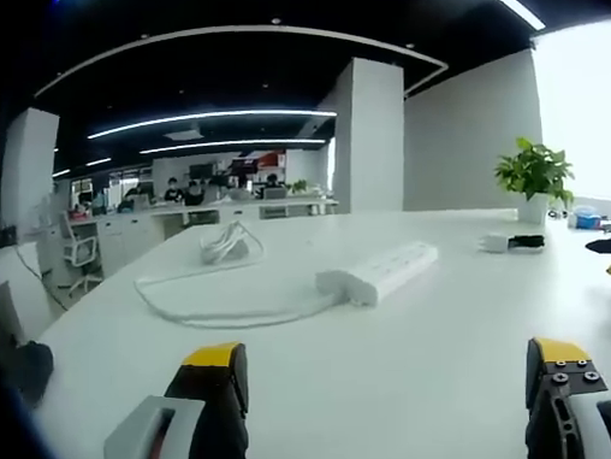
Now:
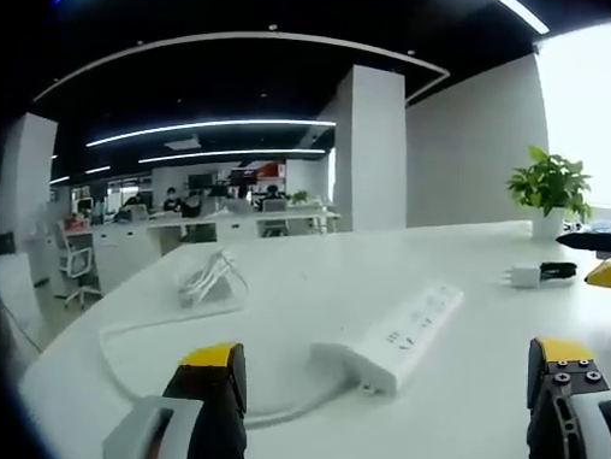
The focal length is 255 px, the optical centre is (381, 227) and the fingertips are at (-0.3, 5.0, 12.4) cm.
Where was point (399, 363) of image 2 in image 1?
[380, 280]
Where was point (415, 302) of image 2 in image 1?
[397, 252]
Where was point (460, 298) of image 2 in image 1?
[434, 252]
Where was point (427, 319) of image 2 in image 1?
[406, 261]
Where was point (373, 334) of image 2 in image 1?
[362, 265]
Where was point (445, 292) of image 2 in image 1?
[424, 248]
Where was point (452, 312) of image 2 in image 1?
[428, 261]
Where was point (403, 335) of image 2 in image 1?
[384, 267]
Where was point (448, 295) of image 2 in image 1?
[425, 250]
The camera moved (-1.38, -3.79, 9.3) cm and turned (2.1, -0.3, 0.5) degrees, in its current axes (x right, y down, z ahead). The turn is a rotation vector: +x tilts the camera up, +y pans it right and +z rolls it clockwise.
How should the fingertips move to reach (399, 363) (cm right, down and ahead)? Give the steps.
Match in image 1: (380, 280)
Lens distortion: too large to triangulate
Estimated depth ≈ 18.6 cm
Right of the camera ≈ 1.5 cm
Down from the camera ≈ 11.0 cm
Offset = (right, down, depth) - fingertips = (1.5, 11.0, 18.6) - (-0.3, 5.0, 12.4) = (1.8, 6.0, 6.2) cm
Is that point where the fingertips would close? no
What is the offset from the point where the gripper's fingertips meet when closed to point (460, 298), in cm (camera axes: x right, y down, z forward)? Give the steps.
Match in image 1: (434, 252)
Lens distortion: too large to triangulate
Estimated depth ≈ 31.5 cm
Right of the camera ≈ 10.4 cm
Down from the camera ≈ 9.3 cm
Offset = (right, down, depth) - fingertips = (10.4, 9.3, 31.5) - (-0.3, 5.0, 12.4) = (10.7, 4.3, 19.1) cm
Is that point where the fingertips would close? no
